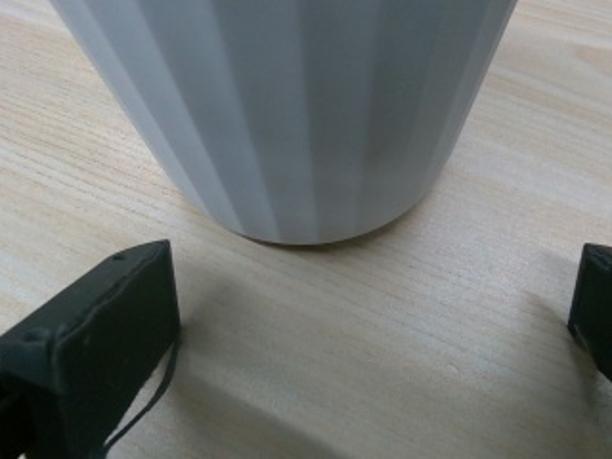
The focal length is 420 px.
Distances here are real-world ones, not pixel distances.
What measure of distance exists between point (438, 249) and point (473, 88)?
0.146ft

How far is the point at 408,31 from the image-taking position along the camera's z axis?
54 millimetres

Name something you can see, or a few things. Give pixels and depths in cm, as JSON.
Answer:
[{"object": "mug", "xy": [295, 106], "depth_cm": 6.2}]

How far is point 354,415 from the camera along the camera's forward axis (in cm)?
9.3

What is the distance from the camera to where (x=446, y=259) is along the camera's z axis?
0.108m

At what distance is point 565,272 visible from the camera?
0.103m

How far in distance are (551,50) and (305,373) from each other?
13.6 centimetres

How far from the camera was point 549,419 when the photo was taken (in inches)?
3.51

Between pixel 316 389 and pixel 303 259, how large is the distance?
0.033 m

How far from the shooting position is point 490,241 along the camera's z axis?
109 millimetres

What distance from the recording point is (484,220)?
0.366 feet

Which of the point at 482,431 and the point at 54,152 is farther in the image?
the point at 54,152

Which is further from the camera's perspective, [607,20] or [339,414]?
[607,20]

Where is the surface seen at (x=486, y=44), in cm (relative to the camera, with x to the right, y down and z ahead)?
(3.1, -3.1, 6.8)

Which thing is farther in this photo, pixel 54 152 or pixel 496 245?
pixel 54 152

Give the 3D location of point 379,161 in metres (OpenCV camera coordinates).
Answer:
(0.014, -0.013, 0.078)

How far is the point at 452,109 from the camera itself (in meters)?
0.077

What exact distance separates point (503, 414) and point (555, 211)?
0.057 metres
